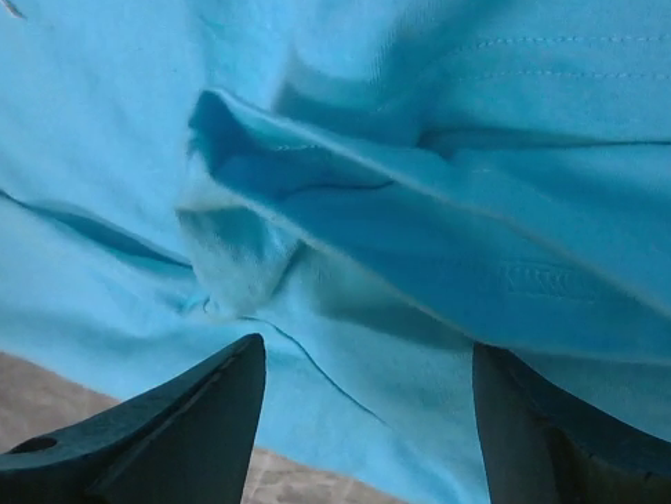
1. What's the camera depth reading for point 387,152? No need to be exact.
121 millimetres
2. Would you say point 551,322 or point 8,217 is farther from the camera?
Point 8,217
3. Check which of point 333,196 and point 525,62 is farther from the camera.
Point 333,196
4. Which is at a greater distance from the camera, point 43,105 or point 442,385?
Point 43,105
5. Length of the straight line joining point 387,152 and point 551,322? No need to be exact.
57 millimetres
